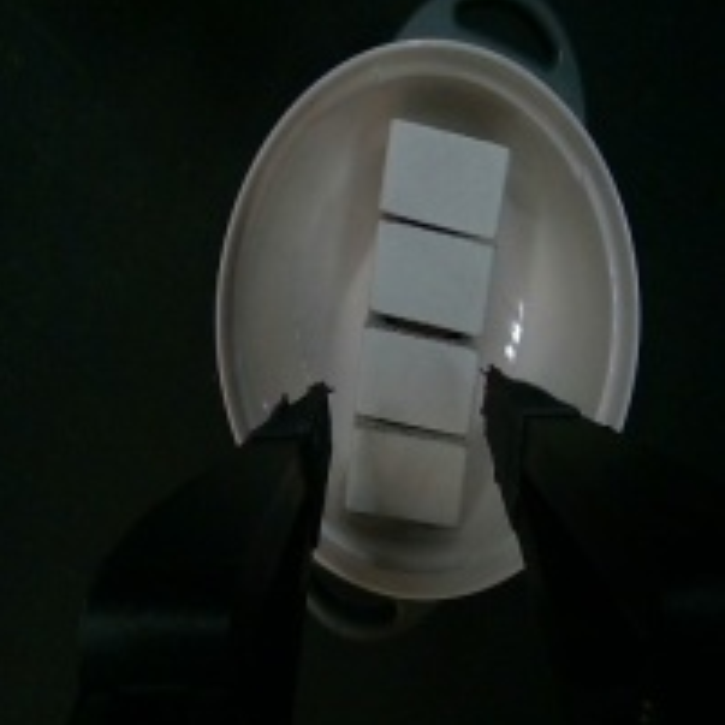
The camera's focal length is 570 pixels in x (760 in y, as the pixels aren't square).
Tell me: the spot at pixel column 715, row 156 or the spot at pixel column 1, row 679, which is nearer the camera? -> the spot at pixel column 715, row 156
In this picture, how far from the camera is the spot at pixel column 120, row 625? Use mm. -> about 74 millimetres
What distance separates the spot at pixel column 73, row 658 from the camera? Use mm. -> about 226 millimetres
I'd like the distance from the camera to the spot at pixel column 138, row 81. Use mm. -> about 202 millimetres
